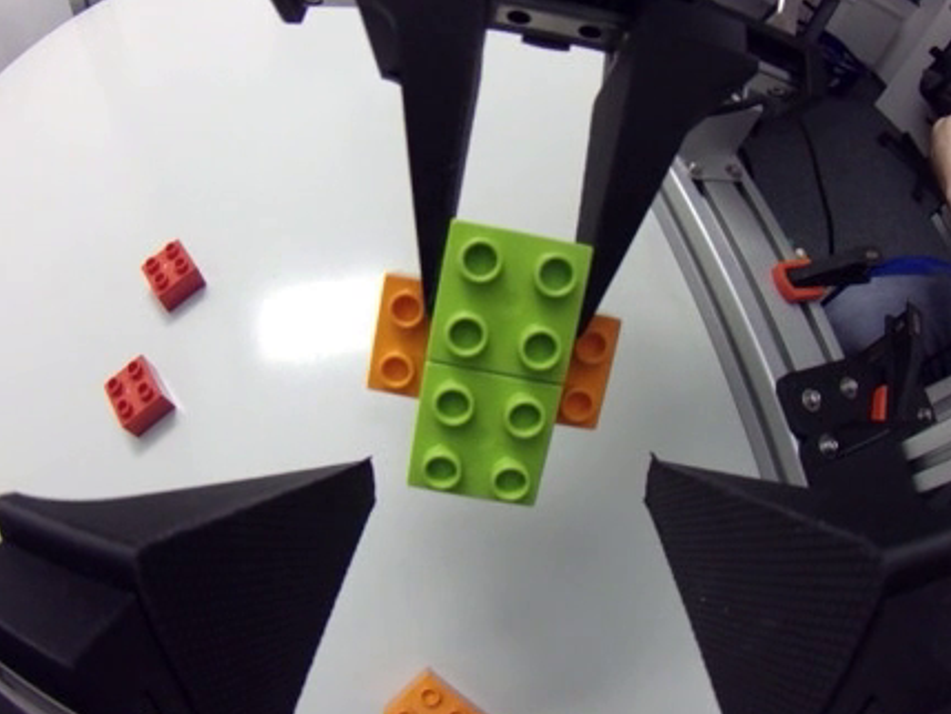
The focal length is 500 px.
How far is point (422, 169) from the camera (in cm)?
10.3
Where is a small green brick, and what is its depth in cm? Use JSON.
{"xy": [513, 271], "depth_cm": 10.7}
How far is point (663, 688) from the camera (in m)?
0.212
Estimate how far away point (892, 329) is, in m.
0.277
